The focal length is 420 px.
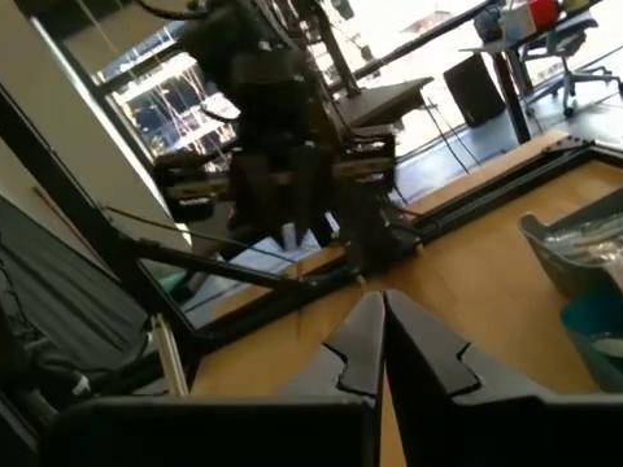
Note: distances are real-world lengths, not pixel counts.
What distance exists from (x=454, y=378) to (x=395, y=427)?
388 millimetres

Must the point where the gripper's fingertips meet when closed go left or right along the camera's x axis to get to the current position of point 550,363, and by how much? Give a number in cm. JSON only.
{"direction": "right", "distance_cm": 20.2}

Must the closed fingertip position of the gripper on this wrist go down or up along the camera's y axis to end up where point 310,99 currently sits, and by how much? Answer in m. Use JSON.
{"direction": "up", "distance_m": 0.117}

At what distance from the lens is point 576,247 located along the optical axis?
0.426 meters

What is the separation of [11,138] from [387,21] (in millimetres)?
3414

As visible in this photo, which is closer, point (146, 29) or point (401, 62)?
point (146, 29)

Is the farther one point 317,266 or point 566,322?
point 317,266

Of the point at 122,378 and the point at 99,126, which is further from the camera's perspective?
the point at 99,126

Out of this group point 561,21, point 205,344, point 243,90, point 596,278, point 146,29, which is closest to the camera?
point 243,90

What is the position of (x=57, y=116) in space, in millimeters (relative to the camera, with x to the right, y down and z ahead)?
(-1863, -867, 3246)

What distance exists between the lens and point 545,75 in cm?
324.8

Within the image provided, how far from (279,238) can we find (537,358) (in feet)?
0.931

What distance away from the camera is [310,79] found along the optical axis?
0.985 ft

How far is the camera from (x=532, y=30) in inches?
77.03

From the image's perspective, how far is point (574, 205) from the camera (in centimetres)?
55.5

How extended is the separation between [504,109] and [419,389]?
3.848 meters

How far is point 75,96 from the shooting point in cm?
322.8

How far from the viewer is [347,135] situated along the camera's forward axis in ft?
1.130

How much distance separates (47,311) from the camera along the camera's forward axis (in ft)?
8.351

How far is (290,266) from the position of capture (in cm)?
87.0

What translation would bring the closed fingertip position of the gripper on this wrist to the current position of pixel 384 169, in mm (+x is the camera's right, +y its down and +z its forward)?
(39, -70, 223)

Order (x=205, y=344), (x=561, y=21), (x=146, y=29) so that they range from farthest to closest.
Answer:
(x=146, y=29) → (x=561, y=21) → (x=205, y=344)

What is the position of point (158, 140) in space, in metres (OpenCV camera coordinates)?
(-1.210, -0.742, 3.466)

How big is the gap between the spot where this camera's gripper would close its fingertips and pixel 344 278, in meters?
0.583

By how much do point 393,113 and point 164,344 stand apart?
2.679ft

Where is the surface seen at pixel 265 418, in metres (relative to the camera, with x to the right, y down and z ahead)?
(-0.004, 0.015, 0.034)

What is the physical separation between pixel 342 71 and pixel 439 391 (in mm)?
1573
